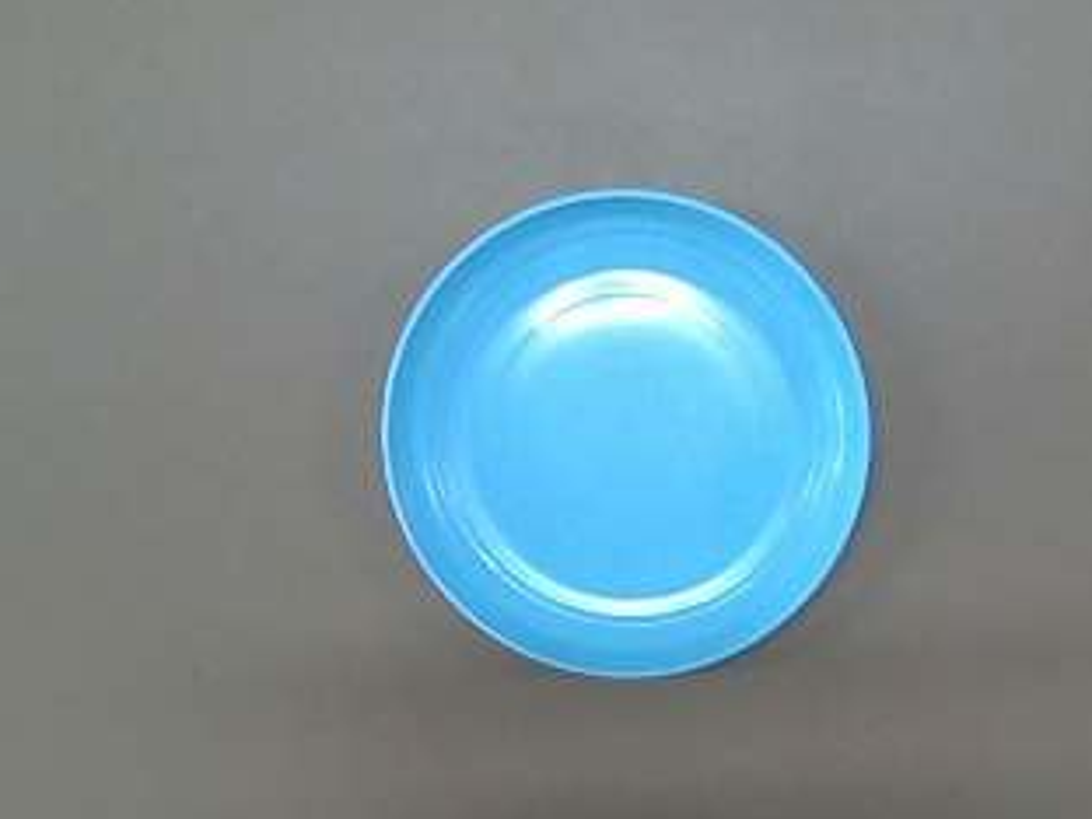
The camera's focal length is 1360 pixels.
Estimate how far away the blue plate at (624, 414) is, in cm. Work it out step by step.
Physical size ≈ 19.6 cm
Edge pixels: (410, 542), (842, 326)
Size in the image = sqrt((842 - 410)^2 + (542 - 326)^2) = 483 px
Depth = focal length * physical size / size in the image = 1360 * 19.6 / 483 = 55.2 cm
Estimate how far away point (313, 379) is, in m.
0.572
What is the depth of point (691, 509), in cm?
57.0
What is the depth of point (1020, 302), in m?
0.562
